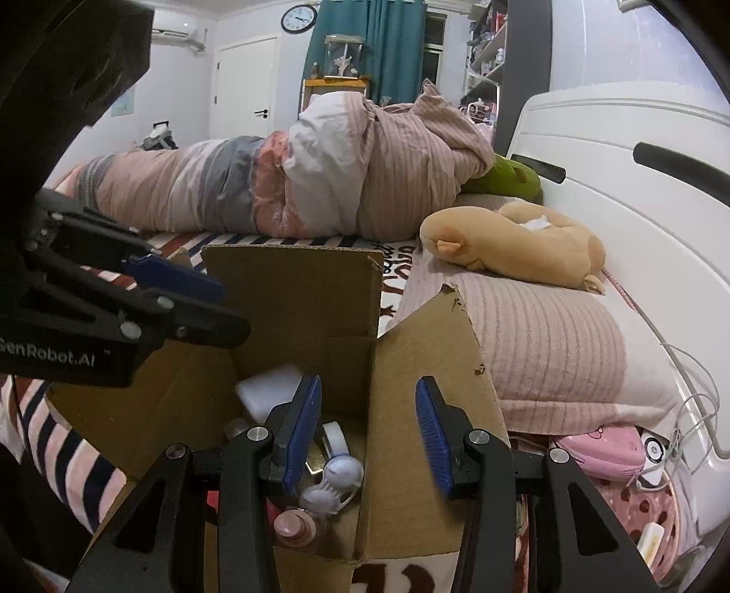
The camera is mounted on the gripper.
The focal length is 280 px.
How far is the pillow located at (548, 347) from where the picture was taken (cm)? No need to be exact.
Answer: 24
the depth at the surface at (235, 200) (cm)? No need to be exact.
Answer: 55
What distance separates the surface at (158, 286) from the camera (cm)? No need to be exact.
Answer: 11
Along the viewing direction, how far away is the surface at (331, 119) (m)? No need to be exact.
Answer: 0.46
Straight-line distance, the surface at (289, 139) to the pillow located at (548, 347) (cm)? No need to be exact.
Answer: 59
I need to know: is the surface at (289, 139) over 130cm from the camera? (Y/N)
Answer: N
